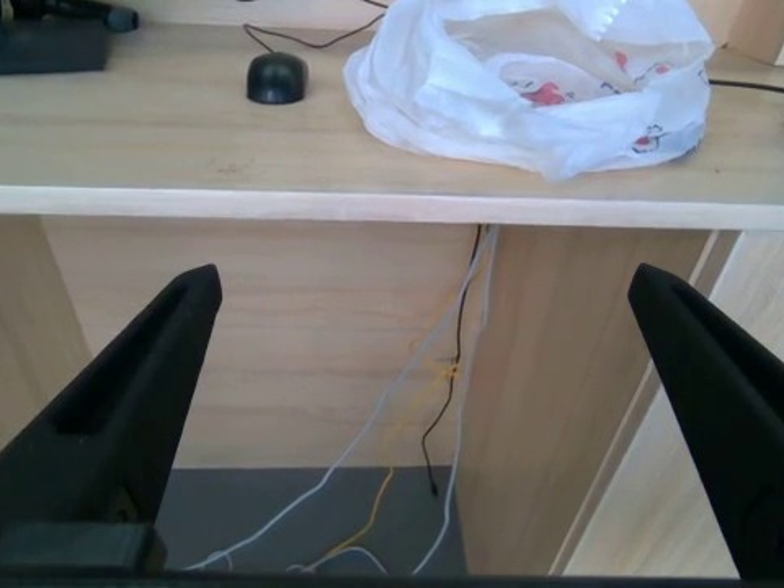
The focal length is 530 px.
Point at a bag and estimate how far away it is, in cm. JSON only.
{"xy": [551, 87], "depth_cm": 47.5}
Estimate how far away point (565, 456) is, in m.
0.587
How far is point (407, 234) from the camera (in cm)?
84.7
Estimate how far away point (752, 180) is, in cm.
36.5
